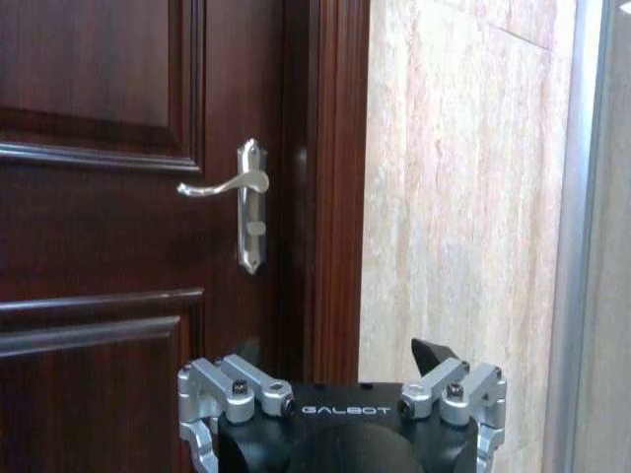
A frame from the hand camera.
camera depth of the surface at (57, 241): 39.7 cm
measured depth of the surface at (288, 408): 13.4 cm
camera range to the surface at (276, 345): 51.3 cm
depth reading for the surface at (281, 60): 49.2 cm
dist the surface at (288, 408) to the surface at (57, 241): 41.0 cm
distance from camera to the surface at (449, 407): 12.7 cm
more remote of the surface at (91, 321) and the surface at (557, 351): the surface at (557, 351)
